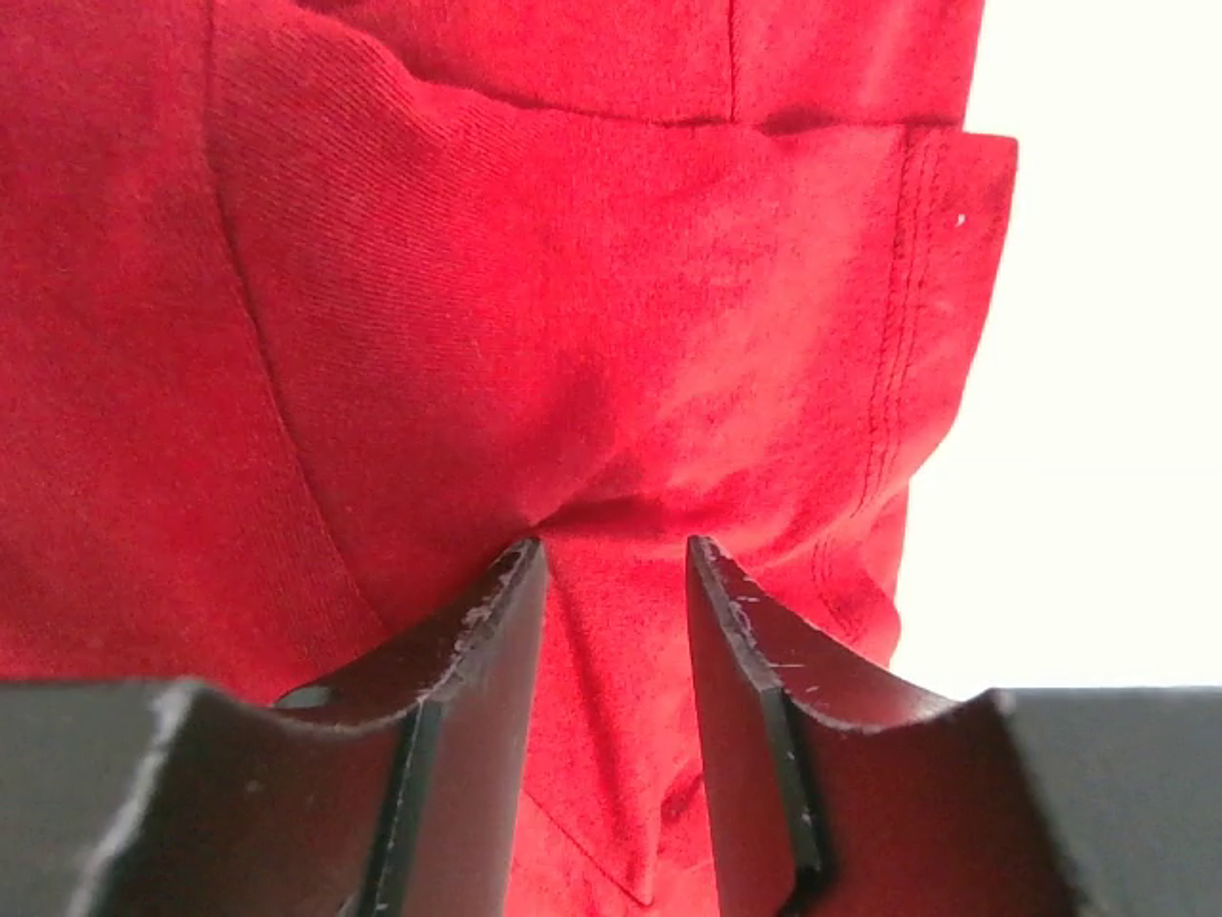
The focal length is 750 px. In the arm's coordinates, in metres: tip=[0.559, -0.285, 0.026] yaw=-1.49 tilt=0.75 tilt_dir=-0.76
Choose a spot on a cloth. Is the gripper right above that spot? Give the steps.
Cloth: at (384, 287)
Where the gripper would land: (576, 521)
Error right in the picture ~ -0.031 m
Error up in the picture ~ 0.051 m
Picture right, in the arm's axes = (cos(yaw), sin(yaw)) = (cos(-1.49), sin(-1.49)) = (0.081, -0.997)
Picture up, in the arm's axes = (-sin(yaw), cos(yaw)) = (0.997, 0.081)
Move = error right * picture right + error up * picture up = -0.031 * (0.081, -0.997) + 0.051 * (0.997, 0.081) = (0.048, 0.035) m
New position = tip + move = (0.559, -0.285) + (0.048, 0.035) = (0.607, -0.250) m
Length of the move = sqrt(0.048**2 + 0.035**2) = 0.059 m
Lined up (within 0.02 m)? 0.059 >= 0.02, so no
